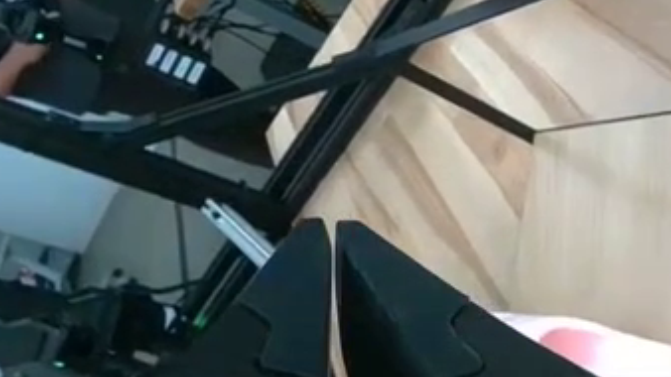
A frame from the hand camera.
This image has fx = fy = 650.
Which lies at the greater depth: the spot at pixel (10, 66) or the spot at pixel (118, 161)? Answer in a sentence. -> Out of the spot at pixel (10, 66) and the spot at pixel (118, 161), the one further from the camera is the spot at pixel (10, 66).
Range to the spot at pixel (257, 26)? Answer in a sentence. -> The image puts the spot at pixel (257, 26) at a depth of 181.6 cm.
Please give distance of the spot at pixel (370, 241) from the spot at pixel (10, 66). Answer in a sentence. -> The direct distance between the spot at pixel (370, 241) and the spot at pixel (10, 66) works out to 181.4 cm.
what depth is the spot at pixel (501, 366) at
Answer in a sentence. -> The camera sees the spot at pixel (501, 366) at a depth of 6.4 cm.
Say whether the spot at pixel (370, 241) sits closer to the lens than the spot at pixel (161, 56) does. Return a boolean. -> true
